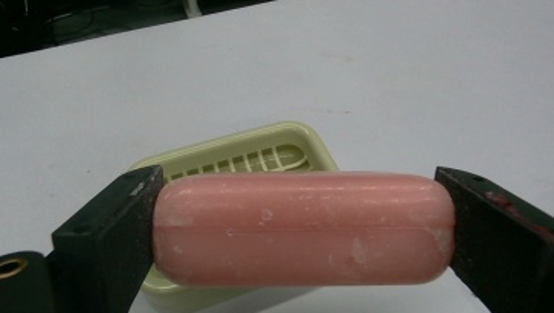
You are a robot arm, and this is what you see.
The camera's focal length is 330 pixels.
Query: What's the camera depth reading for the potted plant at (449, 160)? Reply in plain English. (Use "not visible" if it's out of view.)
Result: not visible
